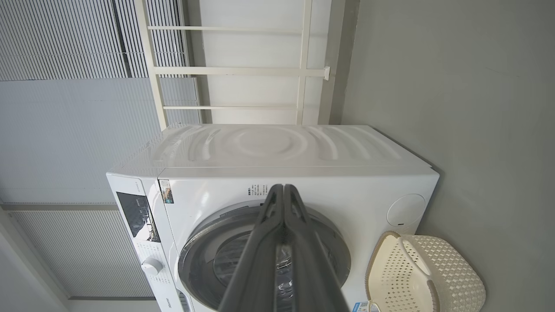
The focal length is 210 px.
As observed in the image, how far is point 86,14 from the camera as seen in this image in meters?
1.060

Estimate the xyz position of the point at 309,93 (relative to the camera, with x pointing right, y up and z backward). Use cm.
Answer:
(18.3, 34.3, -119.5)

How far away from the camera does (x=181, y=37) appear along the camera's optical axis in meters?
1.075

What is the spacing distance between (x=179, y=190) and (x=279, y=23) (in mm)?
963

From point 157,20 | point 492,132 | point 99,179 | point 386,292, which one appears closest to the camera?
point 492,132

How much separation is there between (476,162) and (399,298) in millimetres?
428

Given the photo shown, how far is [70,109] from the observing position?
4.117 feet

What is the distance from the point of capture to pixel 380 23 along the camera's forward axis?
0.780 m

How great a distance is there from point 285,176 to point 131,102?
1.246m

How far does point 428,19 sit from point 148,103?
137.8cm

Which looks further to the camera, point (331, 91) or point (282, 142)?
point (331, 91)

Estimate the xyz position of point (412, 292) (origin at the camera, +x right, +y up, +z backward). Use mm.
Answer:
(386, -395, -588)

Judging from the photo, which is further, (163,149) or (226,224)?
(163,149)

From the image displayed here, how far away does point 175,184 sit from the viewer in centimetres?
46.5

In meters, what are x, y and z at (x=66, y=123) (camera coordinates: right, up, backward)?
(-1.336, 0.198, -1.288)

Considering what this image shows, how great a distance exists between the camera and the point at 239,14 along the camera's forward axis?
3.369 feet

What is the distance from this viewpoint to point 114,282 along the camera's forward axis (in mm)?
1939

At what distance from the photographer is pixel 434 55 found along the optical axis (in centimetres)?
52.6

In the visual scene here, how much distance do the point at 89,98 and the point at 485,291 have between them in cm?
185.1

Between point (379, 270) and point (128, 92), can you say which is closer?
point (379, 270)

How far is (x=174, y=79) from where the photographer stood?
3.798 feet

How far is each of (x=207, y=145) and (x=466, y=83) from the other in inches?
25.16

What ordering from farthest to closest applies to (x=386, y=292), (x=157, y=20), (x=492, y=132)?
(x=157, y=20) → (x=386, y=292) → (x=492, y=132)
